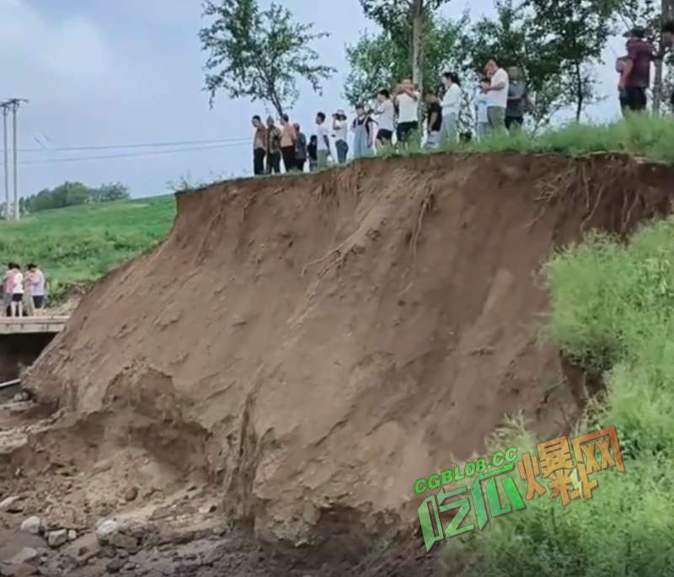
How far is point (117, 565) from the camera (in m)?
9.141
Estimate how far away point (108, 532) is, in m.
9.812
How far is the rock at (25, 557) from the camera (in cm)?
996.1
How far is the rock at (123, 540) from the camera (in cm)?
955.5
